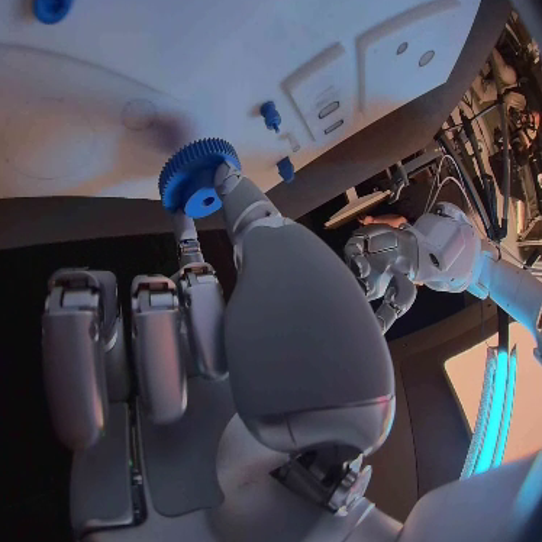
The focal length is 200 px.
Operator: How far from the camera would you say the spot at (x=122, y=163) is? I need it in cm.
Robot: 11.2 cm
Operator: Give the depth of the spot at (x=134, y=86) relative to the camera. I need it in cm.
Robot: 6.8 cm
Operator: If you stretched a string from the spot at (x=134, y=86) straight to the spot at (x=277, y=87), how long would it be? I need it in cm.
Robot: 10.2 cm
